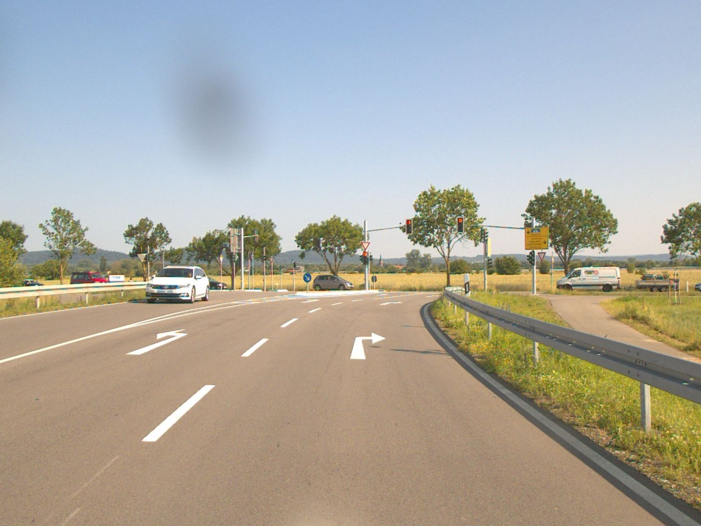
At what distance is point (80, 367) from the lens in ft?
35.7

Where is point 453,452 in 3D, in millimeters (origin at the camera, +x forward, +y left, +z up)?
(6163, -852, -1489)

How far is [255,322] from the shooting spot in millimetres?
19545

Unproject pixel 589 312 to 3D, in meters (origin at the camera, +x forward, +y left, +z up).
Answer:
(44.86, -14.39, -2.83)

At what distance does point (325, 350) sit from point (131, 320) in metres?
8.59

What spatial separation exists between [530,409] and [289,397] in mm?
2686

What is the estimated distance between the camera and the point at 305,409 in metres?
7.89

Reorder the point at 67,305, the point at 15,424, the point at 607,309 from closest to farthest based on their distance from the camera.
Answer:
the point at 15,424
the point at 67,305
the point at 607,309

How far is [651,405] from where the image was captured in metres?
8.02

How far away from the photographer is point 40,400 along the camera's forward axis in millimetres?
8211

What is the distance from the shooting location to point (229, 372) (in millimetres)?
10481

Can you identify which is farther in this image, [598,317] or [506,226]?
[506,226]

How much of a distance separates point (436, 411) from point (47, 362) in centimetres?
642

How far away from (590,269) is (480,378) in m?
65.0

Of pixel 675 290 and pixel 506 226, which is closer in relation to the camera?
pixel 675 290

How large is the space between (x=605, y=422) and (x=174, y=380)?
17.6 ft

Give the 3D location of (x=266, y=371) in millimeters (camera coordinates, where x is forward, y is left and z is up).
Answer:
(10619, 1204, -1472)

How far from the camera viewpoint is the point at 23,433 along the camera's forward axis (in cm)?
665

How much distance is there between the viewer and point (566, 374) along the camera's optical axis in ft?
32.2

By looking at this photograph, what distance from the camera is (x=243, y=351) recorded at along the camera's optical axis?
12.9 meters

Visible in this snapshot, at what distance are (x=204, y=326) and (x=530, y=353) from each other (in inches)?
363

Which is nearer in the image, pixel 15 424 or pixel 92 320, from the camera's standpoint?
pixel 15 424

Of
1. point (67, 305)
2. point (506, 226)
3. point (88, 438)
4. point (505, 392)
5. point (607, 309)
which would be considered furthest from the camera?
point (506, 226)
